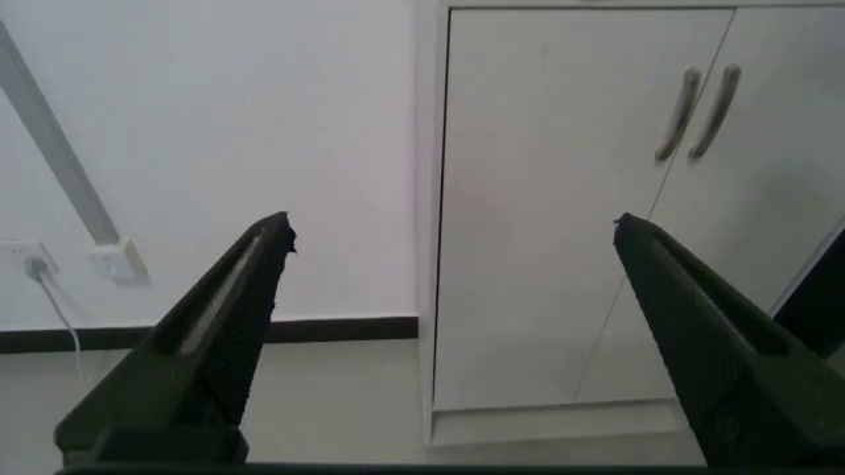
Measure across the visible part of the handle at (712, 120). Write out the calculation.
Actual size ≈ 8.5 cm
Edge pixels: (697, 157), (736, 65)
Size in the image = √((736 − 697)² + (157 − 65)²) = 100 px
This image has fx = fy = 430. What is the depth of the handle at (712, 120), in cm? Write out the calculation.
Depth = focal length × actual size ÷ size in the image = 430 × 8.5 ÷ 100 = 36.5 cm
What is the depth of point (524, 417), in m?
0.80
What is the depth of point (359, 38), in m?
0.56
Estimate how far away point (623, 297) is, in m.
0.53
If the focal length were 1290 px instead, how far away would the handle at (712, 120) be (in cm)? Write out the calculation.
Depth = focal length × actual size ÷ size in the image = 1290 × 8.5 ÷ 100 = 109.7 cm
